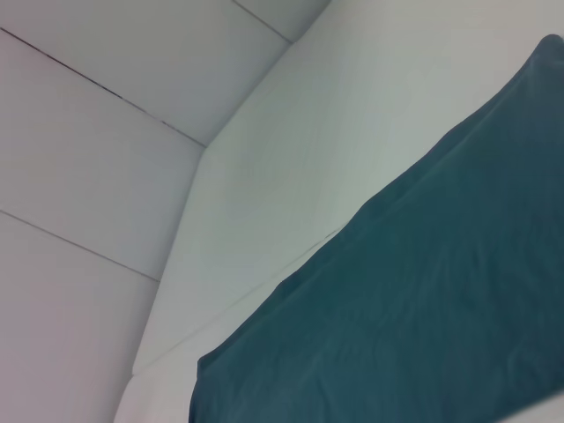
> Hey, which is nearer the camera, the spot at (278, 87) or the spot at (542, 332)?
The spot at (542, 332)
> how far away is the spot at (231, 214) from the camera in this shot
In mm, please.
904 mm
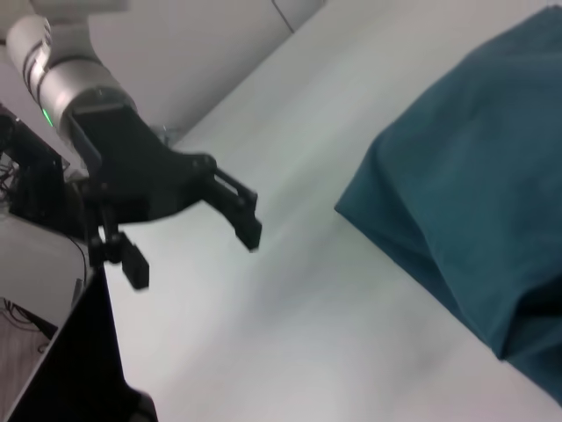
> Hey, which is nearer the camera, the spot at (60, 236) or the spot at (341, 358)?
The spot at (341, 358)
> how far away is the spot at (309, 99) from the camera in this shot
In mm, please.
643 mm
